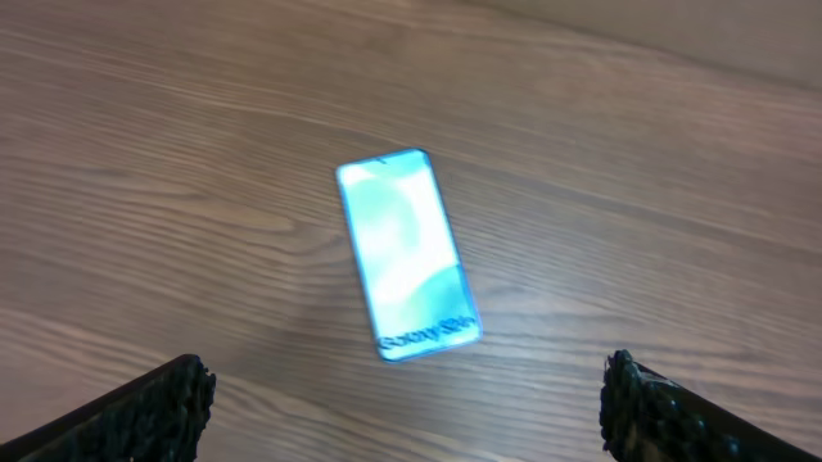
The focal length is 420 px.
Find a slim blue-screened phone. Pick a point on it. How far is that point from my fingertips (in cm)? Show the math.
Where the fingertips would meet: pixel (408, 379), depth ≈ 9.5 cm
Slim blue-screened phone: pixel (418, 294), depth ≈ 31.5 cm
Forward = object depth - fingertip depth = 31.5 - 9.5 = 22.0 cm
Right of the fingertips ≈ 0.5 cm
Down from the fingertips ≈ 1.4 cm
Straight-line distance = sqrt(forward^2 + right^2 + down^2) = sqrt(22.0^2 + 0.5^2 + 1.4^2) = 22.1 cm
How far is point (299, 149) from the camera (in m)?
0.357
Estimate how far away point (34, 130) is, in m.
0.358
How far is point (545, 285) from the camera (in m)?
0.326
